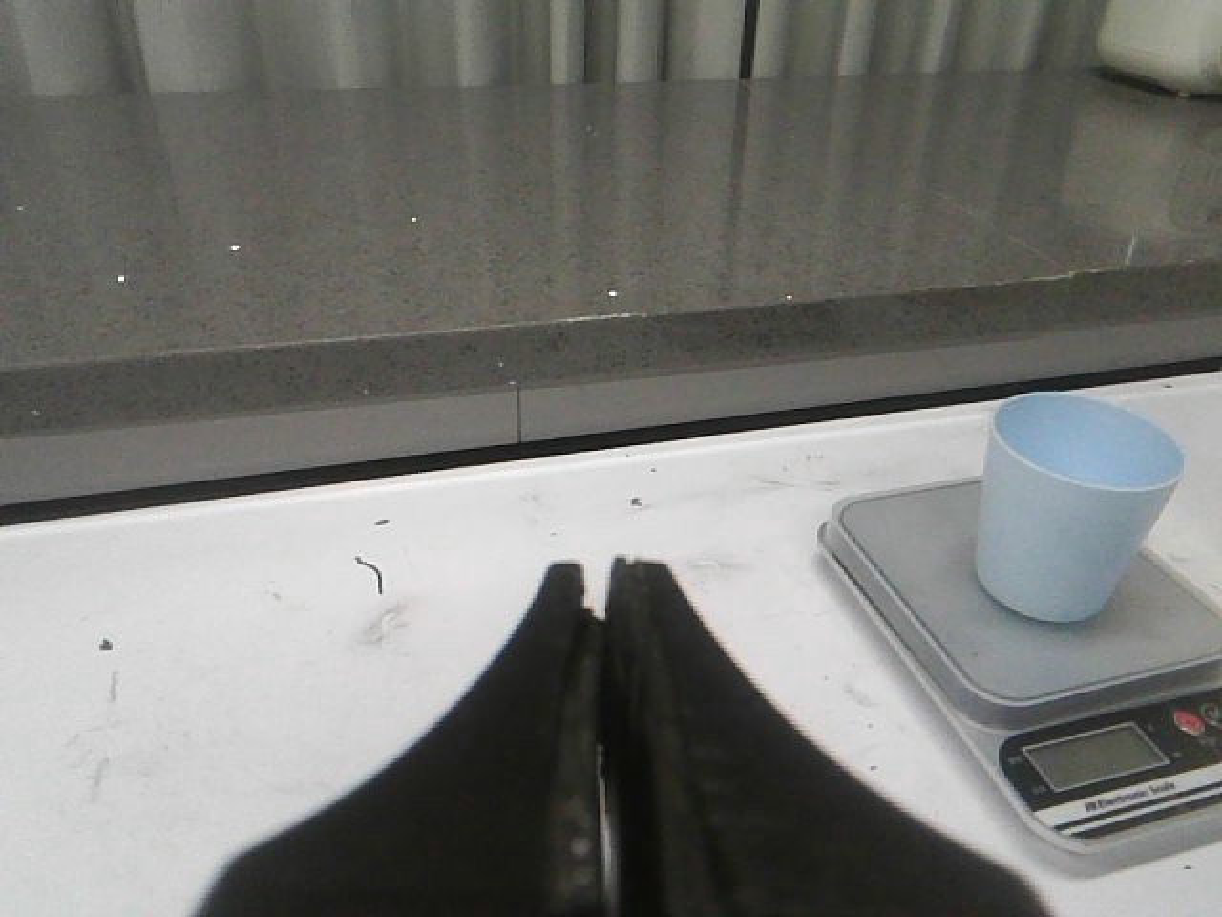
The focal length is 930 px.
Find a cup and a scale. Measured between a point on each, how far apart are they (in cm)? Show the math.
Cup: at (1037, 507), depth: about 38.3 cm
Scale: at (1093, 717), depth: about 39.2 cm
Difference across the image: about 9.2 cm
Depth difference = 39.2 - 38.3 = 0.9 cm
Straight-line distance = sqrt(difference across the image^2 + depth difference^2) = sqrt(9.2^2 + 0.9^2) = 9.2 cm
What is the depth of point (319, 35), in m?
1.03
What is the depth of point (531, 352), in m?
0.55
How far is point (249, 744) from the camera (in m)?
0.40
